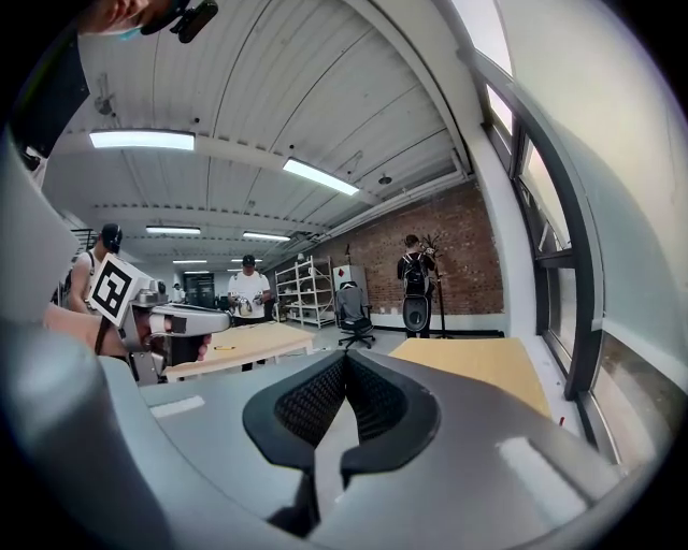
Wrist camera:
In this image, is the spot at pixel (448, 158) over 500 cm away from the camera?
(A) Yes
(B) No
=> (B) No
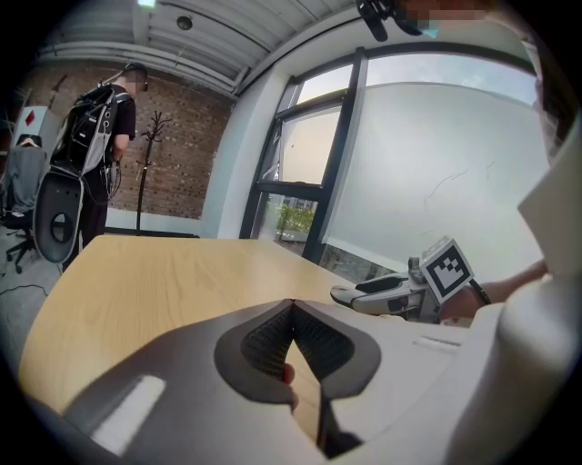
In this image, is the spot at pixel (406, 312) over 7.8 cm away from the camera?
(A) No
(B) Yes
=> (B) Yes
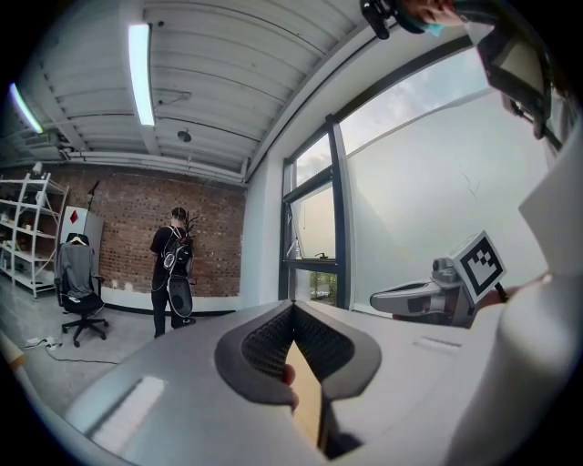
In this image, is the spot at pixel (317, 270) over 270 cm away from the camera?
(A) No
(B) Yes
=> (A) No
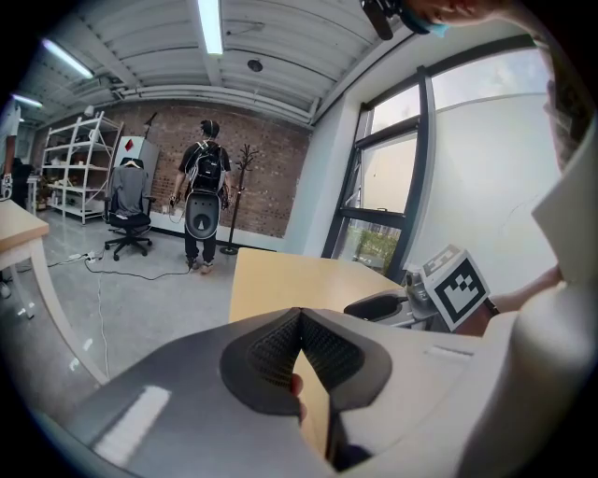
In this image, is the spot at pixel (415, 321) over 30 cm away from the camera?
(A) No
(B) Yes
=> (A) No
